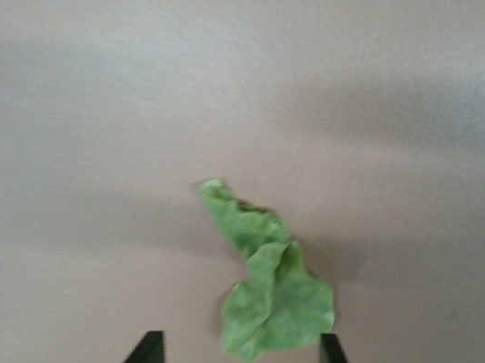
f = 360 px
| pixel of the lettuce | (x=275, y=289) |
